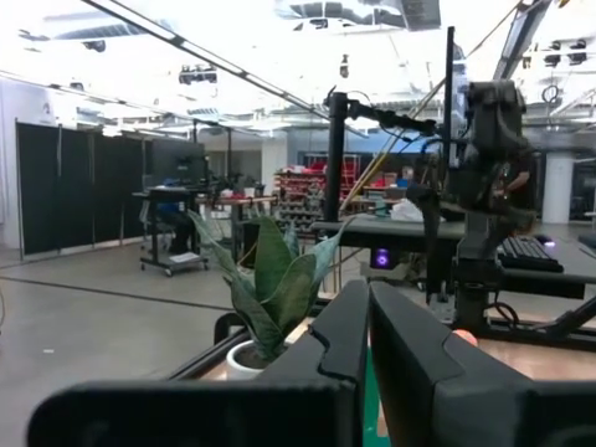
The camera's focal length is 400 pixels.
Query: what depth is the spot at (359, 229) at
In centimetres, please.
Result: approx. 108.7 centimeters
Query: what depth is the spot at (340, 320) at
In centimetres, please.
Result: approx. 7.9 centimeters
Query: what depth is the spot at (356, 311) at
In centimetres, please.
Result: approx. 8.3 centimeters
